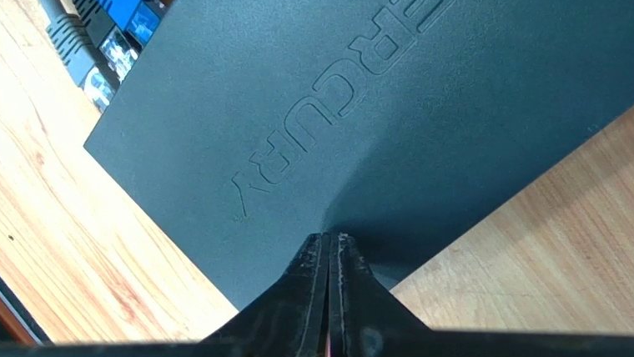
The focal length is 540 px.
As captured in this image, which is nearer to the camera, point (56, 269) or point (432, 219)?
point (432, 219)

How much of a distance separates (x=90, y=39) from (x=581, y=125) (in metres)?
0.15

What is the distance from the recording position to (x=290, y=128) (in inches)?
5.76

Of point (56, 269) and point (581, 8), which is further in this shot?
point (56, 269)

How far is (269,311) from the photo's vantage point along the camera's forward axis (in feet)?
0.30

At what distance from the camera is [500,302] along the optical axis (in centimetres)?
16.7

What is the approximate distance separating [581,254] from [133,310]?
178 millimetres

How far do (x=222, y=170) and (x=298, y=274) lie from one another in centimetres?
5.7

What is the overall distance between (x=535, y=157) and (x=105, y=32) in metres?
0.13

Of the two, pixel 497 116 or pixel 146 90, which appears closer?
pixel 497 116

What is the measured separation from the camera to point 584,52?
0.11 metres

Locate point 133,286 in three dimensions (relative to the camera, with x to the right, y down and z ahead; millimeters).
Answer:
(-77, 46, 227)

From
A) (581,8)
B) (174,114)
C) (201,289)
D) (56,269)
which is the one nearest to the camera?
(581,8)

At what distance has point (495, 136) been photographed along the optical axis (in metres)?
0.13

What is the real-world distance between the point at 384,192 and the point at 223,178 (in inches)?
1.93

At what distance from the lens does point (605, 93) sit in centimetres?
11.5

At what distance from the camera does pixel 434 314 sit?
0.18 meters

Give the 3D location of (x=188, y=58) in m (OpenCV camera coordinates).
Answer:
(-0.036, -0.033, 0.151)

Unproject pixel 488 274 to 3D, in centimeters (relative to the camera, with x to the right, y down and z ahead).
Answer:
(5.3, 3.0, 16.5)

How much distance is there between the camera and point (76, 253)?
0.23 metres

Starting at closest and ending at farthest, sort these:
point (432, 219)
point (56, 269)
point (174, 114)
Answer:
1. point (432, 219)
2. point (174, 114)
3. point (56, 269)

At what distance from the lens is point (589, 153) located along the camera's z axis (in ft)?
0.47

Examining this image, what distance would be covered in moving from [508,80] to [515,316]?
0.08 m
